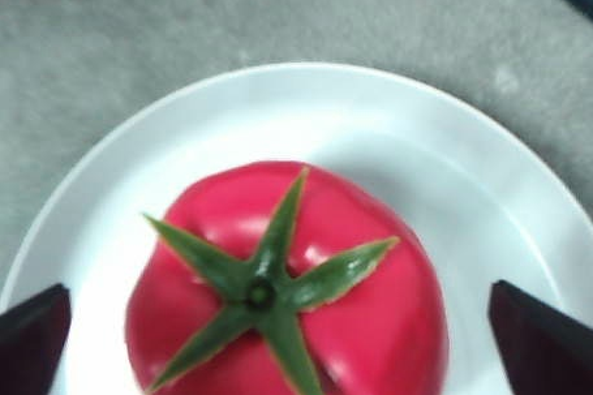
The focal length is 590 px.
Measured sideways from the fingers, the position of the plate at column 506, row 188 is 7cm to the right.
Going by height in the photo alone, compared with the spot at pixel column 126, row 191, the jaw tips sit lower.
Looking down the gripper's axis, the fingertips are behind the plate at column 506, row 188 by 6cm.
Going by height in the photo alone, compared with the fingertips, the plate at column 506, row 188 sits higher.
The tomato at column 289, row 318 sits 12cm from the camera.
